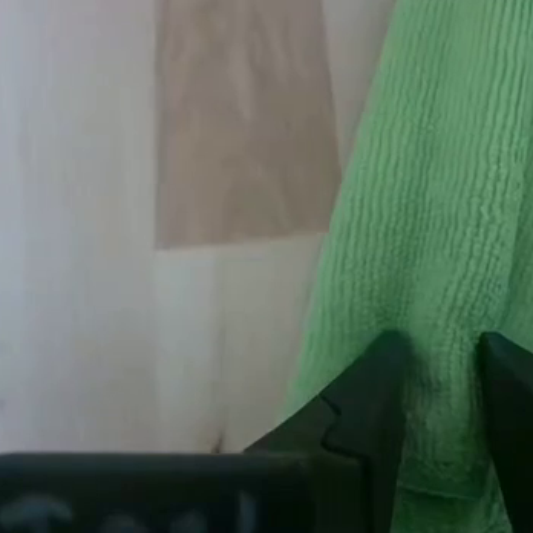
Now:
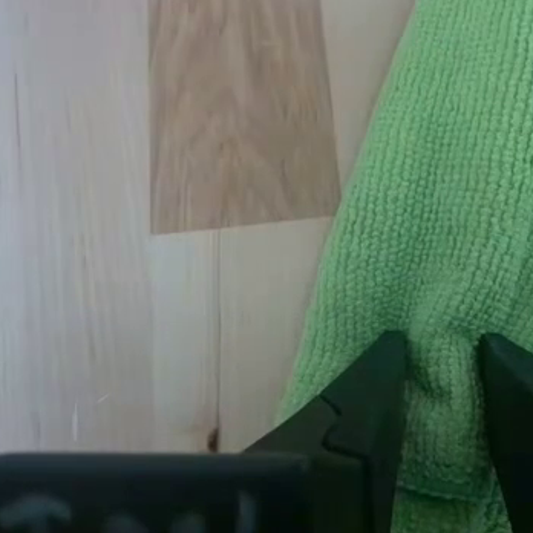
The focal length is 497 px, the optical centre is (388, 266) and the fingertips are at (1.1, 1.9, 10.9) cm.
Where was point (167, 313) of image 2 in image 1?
[172, 323]
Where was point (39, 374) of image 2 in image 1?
[43, 381]
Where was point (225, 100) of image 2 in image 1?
[230, 115]
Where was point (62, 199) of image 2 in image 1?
[69, 214]
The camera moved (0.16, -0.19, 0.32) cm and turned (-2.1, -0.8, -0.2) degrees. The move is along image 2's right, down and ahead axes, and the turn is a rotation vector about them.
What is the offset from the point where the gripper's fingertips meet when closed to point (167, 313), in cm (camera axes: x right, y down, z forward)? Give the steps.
Same point in image 1: (172, 323)
Lens distortion: small
Without the rotation = (172, 323) rotated by (2.1, 0.8, 0.2) degrees = (181, 304)
Parallax in x = 181 - 167 = 14 px
Pixels from centre = 181 - 388 = -207 px
Depth = (focal length × move right - pixels from centre × move ahead) / parallax = (497 × 0.16 - (-207) × 0.32) / 14 = (79.52 - (-66.24)) / 14 = 145.76 / 14 = 10.4 cm
Right of the camera = (x - centre x) × depth / focal length = (167 - 388) × 10.4 / 497 = -4.6 cm
Down from the camera = (y - centre y) × depth / focal length = (313 - 266) × 10.4 / 497 = 1.0 cm
Offset = (right, down, depth) - fingertips = (-4.6, 1.0, 10.4) - (1.1, 1.9, 10.9) = (-5.7, -0.9, -0.5) cm
Between the fingers? no
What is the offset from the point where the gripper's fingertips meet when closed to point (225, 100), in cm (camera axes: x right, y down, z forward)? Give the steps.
Same point in image 1: (230, 115)
Lens distortion: small
Without the rotation = (230, 115) rotated by (2.1, 0.8, 0.2) degrees = (236, 95)
Parallax in x = 236 - 225 = 11 px
Pixels from centre = 236 - 388 = -152 px
Depth = (focal length × move right - pixels from centre × move ahead) / parallax = (497 × 0.16 - (-152) × 0.32) / 11 = (79.52 - (-48.64)) / 11 = 128.16 / 11 = 11.7 cm
Right of the camera = (x - centre x) × depth / focal length = (225 - 388) × 11.7 / 497 = -3.8 cm
Down from the camera = (y - centre y) × depth / focal length = (100 - 266) × 11.7 / 497 = -3.9 cm
Offset = (right, down, depth) - fingertips = (-3.8, -3.9, 11.7) - (1.1, 1.9, 10.9) = (-4.9, -5.8, 0.8) cm
Between the fingers? no
